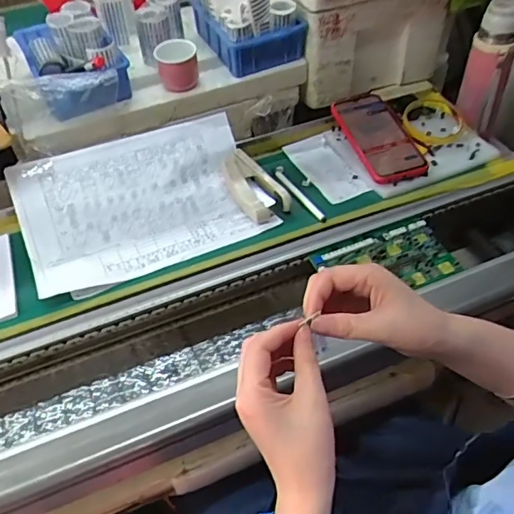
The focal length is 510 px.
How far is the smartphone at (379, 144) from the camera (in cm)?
70.8
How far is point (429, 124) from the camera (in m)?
0.725
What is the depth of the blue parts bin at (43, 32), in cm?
77.9
